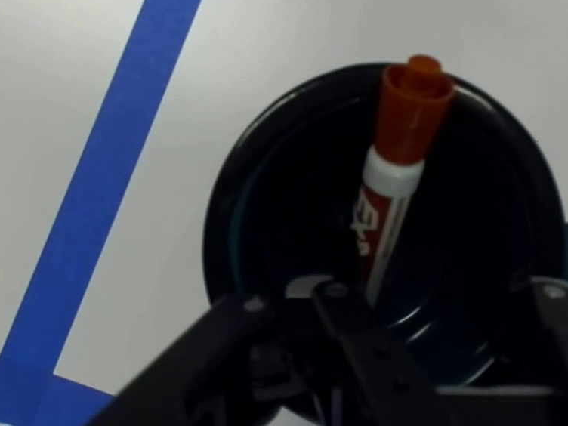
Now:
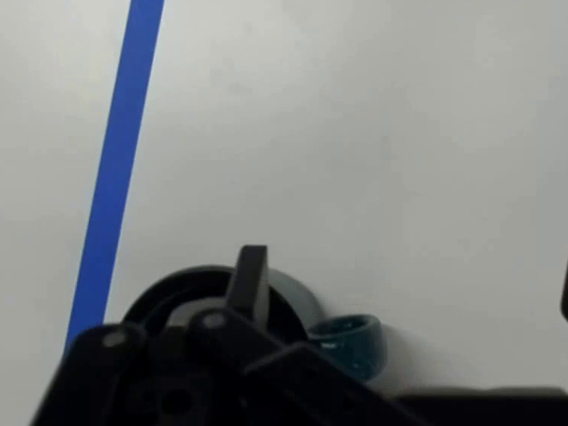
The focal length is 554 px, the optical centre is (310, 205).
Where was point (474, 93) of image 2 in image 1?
out of view
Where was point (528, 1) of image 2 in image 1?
out of view
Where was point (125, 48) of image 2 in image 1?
out of view
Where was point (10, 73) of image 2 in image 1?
out of view
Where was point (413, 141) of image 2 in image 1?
out of view
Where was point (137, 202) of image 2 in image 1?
[212, 25]
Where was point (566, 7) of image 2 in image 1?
out of view
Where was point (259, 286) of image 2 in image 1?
on the gripper
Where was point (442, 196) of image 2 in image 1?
out of view
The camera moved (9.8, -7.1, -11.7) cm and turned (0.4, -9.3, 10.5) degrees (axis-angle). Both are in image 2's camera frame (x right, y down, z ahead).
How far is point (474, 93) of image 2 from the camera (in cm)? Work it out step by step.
Same point in image 1: out of view, so can't triangulate
Estimated depth ≈ 34.1 cm
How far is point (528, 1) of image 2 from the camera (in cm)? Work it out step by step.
Same point in image 1: out of view, so can't triangulate
Estimated depth ≈ 33.8 cm
